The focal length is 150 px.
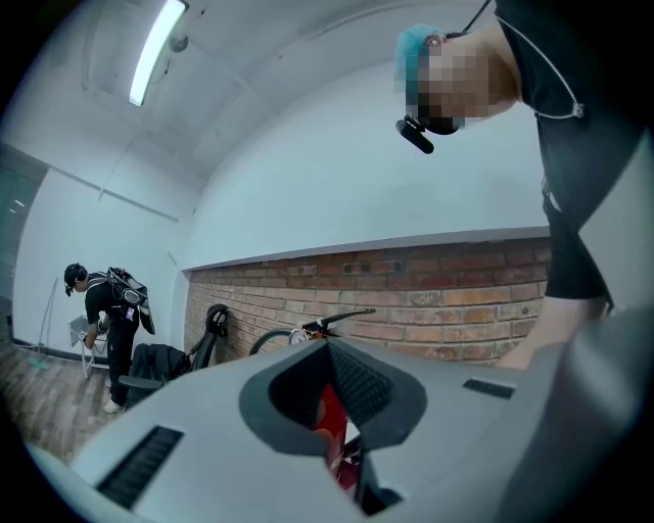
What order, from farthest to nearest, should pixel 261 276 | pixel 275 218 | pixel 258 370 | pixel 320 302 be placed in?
pixel 261 276 → pixel 275 218 → pixel 320 302 → pixel 258 370

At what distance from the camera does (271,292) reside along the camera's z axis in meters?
0.816

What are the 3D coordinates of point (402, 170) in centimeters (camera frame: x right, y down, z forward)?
(26.0, -31.1, 44.5)

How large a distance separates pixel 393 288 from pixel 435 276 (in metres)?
0.149

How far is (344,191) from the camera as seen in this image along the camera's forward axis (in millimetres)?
544

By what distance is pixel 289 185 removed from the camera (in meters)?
0.733

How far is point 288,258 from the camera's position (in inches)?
31.83

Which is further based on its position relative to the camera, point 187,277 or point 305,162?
point 187,277

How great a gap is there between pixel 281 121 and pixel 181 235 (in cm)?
205.6

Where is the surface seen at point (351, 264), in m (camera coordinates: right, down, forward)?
(0.105, 0.009, 0.621)

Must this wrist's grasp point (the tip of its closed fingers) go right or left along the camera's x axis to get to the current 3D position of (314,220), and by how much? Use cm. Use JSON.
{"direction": "left", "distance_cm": 5.0}

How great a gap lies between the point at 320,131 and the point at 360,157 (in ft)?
1.431

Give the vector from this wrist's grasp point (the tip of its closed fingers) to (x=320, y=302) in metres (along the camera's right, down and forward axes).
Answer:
(-0.028, 0.123, 0.540)

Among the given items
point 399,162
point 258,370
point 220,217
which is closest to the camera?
point 258,370

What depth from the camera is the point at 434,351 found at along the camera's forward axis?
1.281ft

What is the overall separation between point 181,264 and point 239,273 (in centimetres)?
156.0

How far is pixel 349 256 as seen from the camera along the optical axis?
62.9 cm

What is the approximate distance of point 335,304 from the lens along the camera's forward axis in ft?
2.004

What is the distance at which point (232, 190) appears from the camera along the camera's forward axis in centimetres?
119.6

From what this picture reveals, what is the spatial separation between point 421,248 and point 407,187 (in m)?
0.216

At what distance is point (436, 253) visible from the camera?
0.462 metres

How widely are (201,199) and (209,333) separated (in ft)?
7.282

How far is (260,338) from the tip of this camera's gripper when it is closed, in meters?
0.208

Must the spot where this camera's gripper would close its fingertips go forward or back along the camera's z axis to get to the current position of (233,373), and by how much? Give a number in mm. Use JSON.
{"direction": "back", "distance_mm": 51}

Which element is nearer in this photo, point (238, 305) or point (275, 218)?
point (275, 218)

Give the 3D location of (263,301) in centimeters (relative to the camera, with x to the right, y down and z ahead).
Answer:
(-35.3, 22.9, 83.4)
